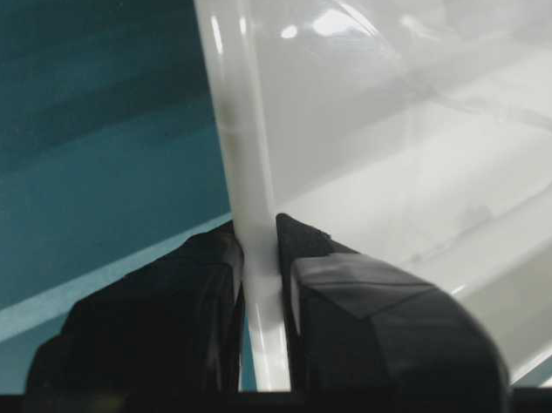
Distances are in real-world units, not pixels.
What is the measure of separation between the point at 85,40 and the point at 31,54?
0.017 meters

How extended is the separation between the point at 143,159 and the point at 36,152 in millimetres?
36

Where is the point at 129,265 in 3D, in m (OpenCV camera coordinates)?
(-0.056, 0.023, 0.212)

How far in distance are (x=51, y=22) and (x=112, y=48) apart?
0.065 ft

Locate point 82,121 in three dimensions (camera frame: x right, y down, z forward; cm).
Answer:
(-6.4, -2.8, 18.2)

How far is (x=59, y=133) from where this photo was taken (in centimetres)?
17.9

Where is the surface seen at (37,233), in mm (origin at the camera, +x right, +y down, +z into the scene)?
(-82, 9, 188)

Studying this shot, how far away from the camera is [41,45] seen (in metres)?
0.166

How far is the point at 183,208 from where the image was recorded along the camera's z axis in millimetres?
213

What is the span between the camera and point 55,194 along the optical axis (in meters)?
0.186

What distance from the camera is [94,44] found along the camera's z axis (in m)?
0.173

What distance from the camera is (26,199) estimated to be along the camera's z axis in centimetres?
18.2

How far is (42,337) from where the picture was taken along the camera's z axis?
205 mm

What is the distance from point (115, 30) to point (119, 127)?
0.033 m

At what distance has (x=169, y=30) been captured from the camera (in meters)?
0.180

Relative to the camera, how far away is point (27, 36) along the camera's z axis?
0.533ft

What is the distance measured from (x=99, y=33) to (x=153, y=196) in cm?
6.2

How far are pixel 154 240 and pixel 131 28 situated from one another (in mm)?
80
